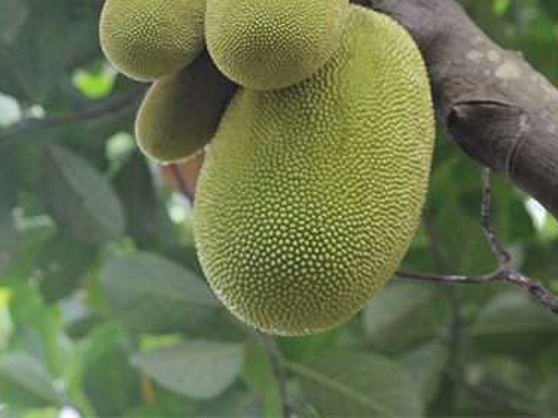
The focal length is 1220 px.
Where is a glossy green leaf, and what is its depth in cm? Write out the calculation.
Pixel: (156, 293)
Opposite edges: (100, 278), (217, 310)
Size in the image = sqrt((217 - 100)^2 + (310 - 278)^2) = 121 px
Physical size: about 15.4 cm
Depth = focal length * physical size / size in the image = 1220 * 15.4 / 121 = 155.3 cm
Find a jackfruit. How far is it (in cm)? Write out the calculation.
Pixel: (319, 185)
Opposite edges: (244, 322), (399, 27)
Size in the image = sqrt((399 - 244)^2 + (322 - 27)^2) = 333 px
Physical size: about 30.9 cm
Depth = focal length * physical size / size in the image = 1220 * 30.9 / 333 = 113.2 cm
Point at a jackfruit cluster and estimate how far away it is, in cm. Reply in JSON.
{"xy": [279, 116], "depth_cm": 115.6}
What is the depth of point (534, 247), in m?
1.740
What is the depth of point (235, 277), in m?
1.129
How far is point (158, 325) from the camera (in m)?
1.566
